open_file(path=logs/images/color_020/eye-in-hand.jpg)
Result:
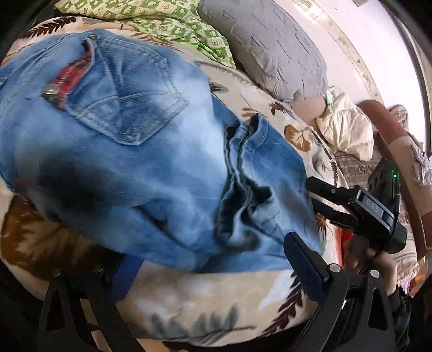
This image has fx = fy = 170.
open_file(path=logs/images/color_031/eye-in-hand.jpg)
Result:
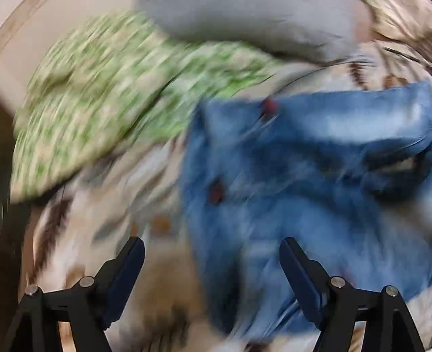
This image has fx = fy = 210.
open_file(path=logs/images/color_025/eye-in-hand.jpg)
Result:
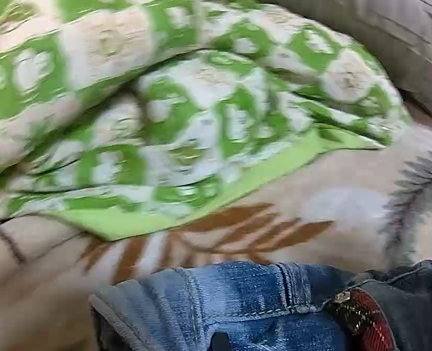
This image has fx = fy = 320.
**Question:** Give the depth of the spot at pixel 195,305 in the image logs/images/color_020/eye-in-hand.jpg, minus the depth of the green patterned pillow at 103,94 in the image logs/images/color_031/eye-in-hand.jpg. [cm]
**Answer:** -22.7

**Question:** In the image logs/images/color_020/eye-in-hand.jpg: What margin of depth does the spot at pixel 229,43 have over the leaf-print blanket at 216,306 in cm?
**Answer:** 26.7

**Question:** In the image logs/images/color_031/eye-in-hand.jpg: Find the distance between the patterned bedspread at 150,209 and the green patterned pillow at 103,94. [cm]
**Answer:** 24.1

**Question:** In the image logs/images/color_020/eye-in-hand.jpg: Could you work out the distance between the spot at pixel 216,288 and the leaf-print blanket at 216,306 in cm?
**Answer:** 1.8

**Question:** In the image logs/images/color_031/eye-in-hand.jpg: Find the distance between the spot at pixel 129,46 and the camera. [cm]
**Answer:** 35.1

